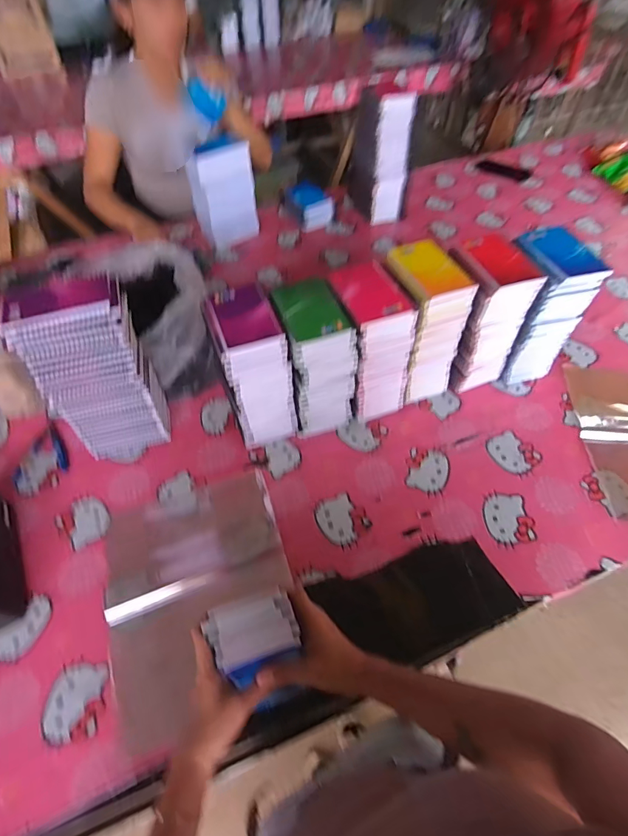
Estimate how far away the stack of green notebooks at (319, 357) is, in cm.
68.5
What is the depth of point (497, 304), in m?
0.676
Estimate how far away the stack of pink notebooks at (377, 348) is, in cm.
70.7
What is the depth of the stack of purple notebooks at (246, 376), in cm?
67.3
